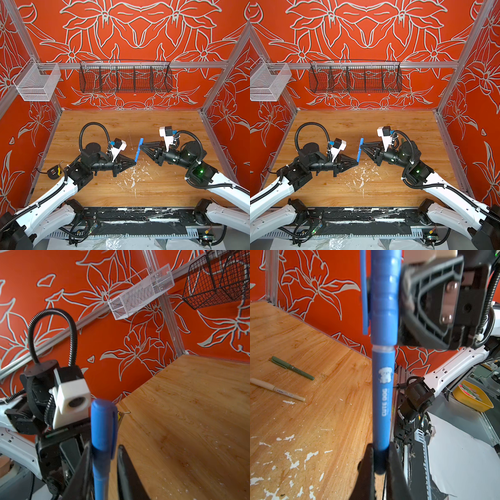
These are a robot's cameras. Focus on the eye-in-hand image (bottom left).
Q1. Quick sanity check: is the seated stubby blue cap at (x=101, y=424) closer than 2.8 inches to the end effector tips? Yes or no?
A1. Yes.

